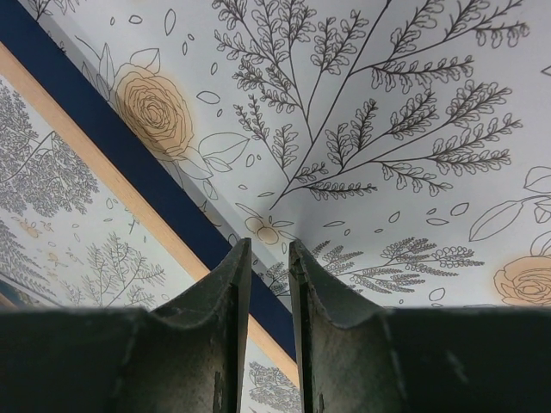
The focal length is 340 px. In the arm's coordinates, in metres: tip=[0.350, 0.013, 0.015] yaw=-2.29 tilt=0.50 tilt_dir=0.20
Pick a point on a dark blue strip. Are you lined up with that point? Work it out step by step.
Dark blue strip: pixel (29, 43)
Spot straight below the gripper: (275, 238)
Offset right in the image: about -0.103 m
Offset up in the image: about 0.077 m
Image right, in the arm's axes = (cos(yaw), sin(yaw)) = (cos(-2.29), sin(-2.29)) = (-0.659, -0.752)
Image up, in the arm's axes = (-sin(yaw), cos(yaw)) = (0.752, -0.659)
Move = offset right * image right + offset up * image up = -0.103 * (-0.659, -0.752) + 0.077 * (0.752, -0.659) = (0.126, 0.027) m
Target = tip + move = (0.350, 0.013) + (0.126, 0.027) = (0.476, 0.040) m
Length of the move = sqrt(0.126^2 + 0.027^2) = 0.129 m
Lined up (within 0.02 m)? 0.129 >= 0.02, so no
